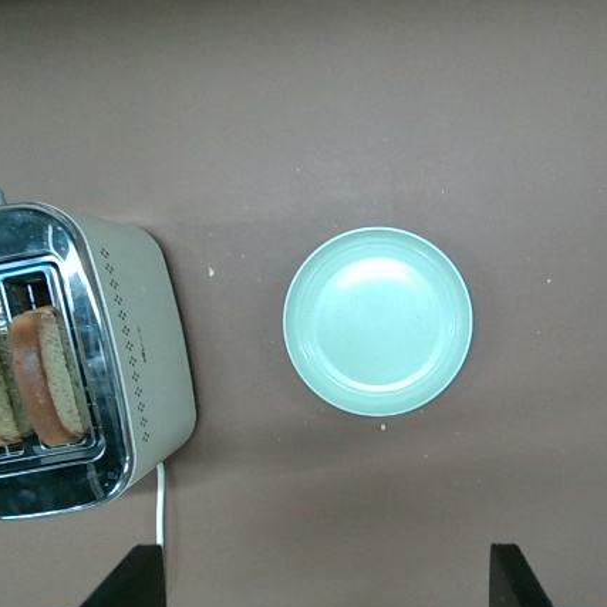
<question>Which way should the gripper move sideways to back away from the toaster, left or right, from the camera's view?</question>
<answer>right</answer>
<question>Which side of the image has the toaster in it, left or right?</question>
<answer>left</answer>
